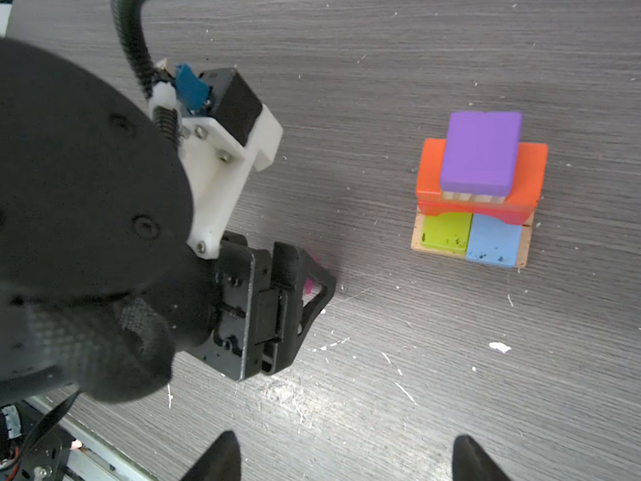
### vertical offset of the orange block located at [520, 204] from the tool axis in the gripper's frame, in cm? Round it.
The gripper should go 4 cm up.

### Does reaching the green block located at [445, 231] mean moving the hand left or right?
My answer: right.

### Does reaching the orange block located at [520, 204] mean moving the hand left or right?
My answer: right.

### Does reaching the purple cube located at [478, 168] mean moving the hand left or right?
My answer: right.

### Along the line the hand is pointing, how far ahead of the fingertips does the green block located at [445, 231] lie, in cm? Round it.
The green block located at [445, 231]: 14 cm.

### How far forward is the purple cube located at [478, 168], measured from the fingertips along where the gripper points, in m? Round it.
0.08 m from the fingertips.

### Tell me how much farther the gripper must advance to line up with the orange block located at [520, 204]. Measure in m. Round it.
About 0.09 m.

